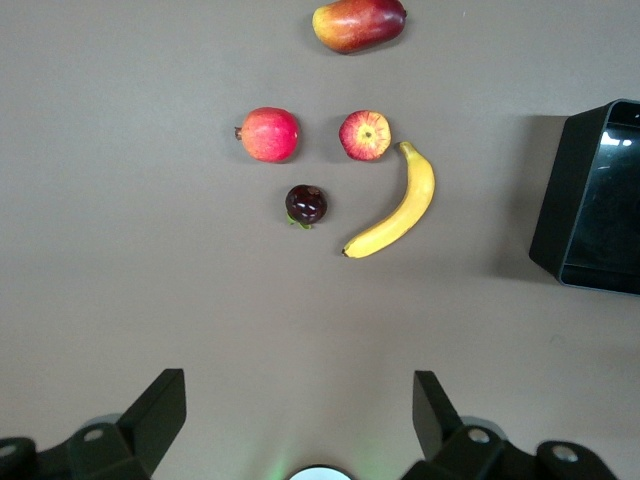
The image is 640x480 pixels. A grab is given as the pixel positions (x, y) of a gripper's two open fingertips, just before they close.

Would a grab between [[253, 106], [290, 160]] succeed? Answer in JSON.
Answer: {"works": true}

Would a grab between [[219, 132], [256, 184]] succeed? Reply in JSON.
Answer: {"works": false, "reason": "misses"}

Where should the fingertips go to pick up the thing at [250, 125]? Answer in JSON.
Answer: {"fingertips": [[263, 166], [278, 102]]}

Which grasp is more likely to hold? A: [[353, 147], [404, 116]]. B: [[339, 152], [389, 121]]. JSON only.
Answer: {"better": "B", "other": "finger_hits_object"}

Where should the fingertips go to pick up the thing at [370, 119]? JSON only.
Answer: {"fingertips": [[348, 107], [378, 164]]}

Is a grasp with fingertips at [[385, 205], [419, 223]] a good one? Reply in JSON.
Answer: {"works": true}

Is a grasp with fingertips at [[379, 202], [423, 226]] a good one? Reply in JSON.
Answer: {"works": true}

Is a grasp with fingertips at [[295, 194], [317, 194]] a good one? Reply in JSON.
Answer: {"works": false, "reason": "too_narrow"}

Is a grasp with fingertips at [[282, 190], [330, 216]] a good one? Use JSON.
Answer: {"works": true}

